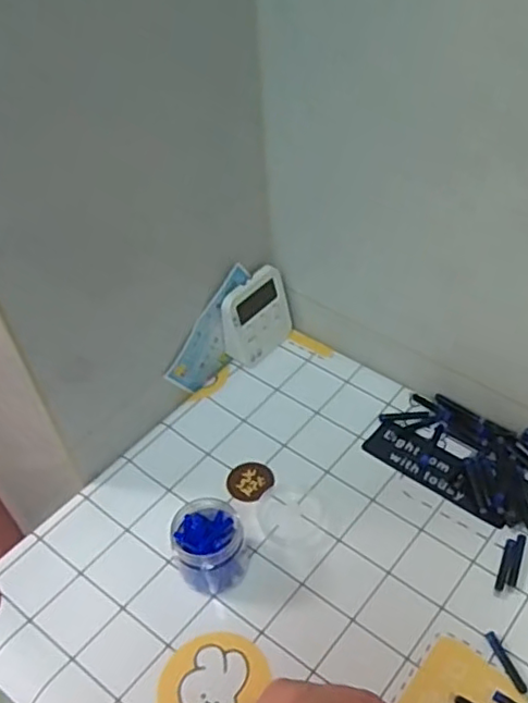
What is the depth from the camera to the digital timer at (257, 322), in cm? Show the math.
Edge pixels: (257, 270), (256, 364)
Real size across the line of sight ≈ 9.0 cm
Size in pixels = √((257 − 256)² + (364 − 270)²) = 94 px
Focal length ≈ 680 px
Depth = focal length × real size ÷ size in pixels = 680 × 9.0 ÷ 94 = 65.1 cm
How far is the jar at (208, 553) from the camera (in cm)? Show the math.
Edge pixels: (208, 498), (208, 595)
Real size across the line of sight ≈ 7.2 cm
Size in pixels = 595 − 498 = 97 px
Depth = focal length × real size ÷ size in pixels = 680 × 7.2 ÷ 97 = 50.5 cm
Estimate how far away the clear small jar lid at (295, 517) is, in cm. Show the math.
Edge pixels: (256, 516), (323, 516)
Real size across the line of sight ≈ 5.4 cm
Size in pixels = 323 − 256 = 67 px
Depth = focal length × real size ÷ size in pixels = 680 × 5.4 ÷ 67 = 54.8 cm
